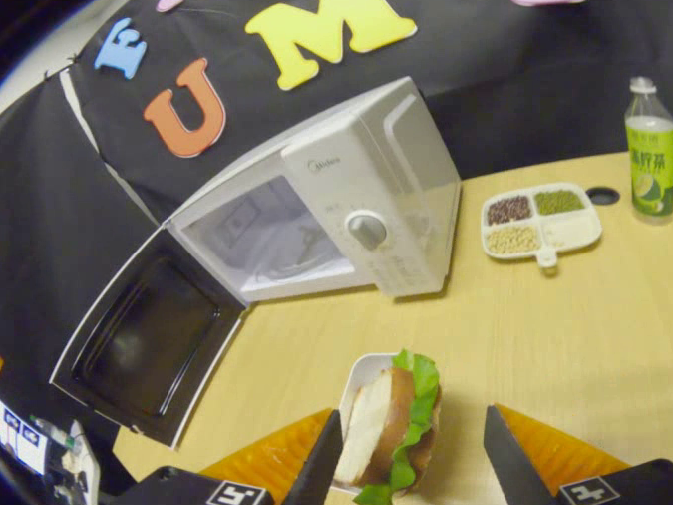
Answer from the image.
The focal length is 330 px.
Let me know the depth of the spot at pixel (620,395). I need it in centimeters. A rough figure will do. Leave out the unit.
15

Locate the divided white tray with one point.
(541,221)

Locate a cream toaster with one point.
cream toaster not visible

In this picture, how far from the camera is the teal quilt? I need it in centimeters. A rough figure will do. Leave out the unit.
not in this picture

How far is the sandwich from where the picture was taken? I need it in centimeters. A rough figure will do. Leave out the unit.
15

